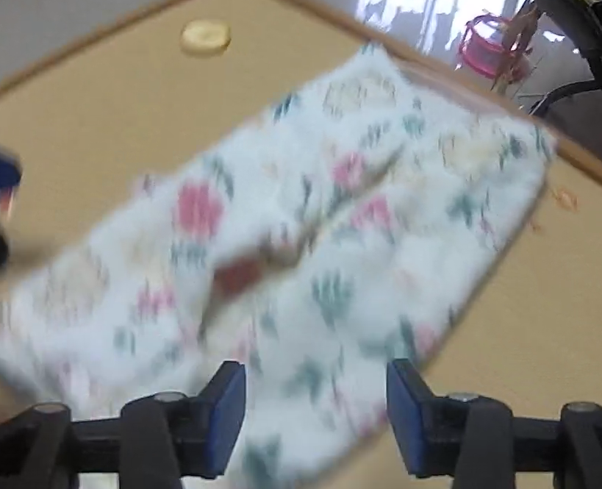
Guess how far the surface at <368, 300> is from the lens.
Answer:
26cm
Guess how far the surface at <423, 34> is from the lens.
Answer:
130cm
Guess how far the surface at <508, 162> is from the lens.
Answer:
30cm
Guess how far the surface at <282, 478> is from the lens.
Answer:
21cm
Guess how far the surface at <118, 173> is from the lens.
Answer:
30cm
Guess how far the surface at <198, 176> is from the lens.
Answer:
29cm
